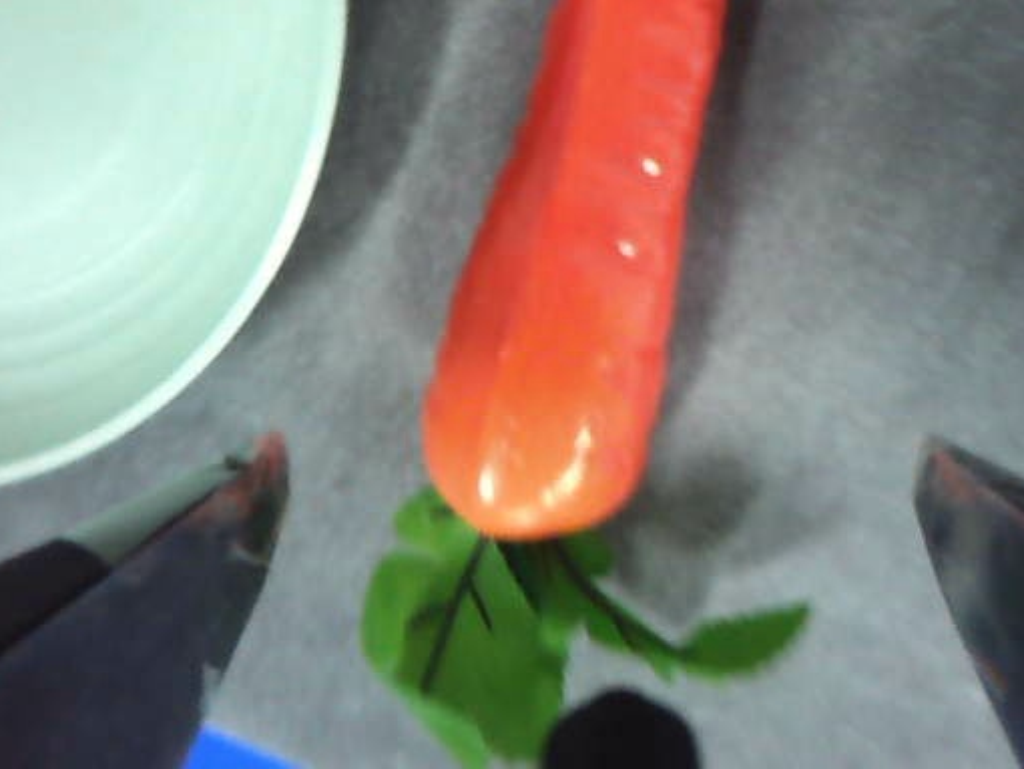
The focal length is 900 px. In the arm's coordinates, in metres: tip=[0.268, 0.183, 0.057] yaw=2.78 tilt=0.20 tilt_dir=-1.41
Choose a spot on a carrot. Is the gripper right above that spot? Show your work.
Carrot: at (591, 189)
Spot straight below the gripper: (614, 421)
Offset right in the picture ≈ -0.005 m
Offset up in the picture ≈ 0.038 m
Picture right, in the arm's axes = (cos(yaw), sin(yaw)) = (cos(2.78), sin(2.78)) = (-0.935, 0.354)
Picture up, in the arm's axes = (-sin(yaw), cos(yaw)) = (-0.354, -0.935)
Move = offset right × picture right + offset up × picture up = -0.005 × (-0.935, 0.354) + 0.038 × (-0.354, -0.935) = (-0.009, -0.037) m
Goal = tip + move = (0.268, 0.183) + (-0.009, -0.037) = (0.259, 0.146) m
Length of the move = √((-0.009)² + (-0.037)²) = 0.038 m
Lined up (within 0.02 m)? 0.038 ≥ 0.02, so no
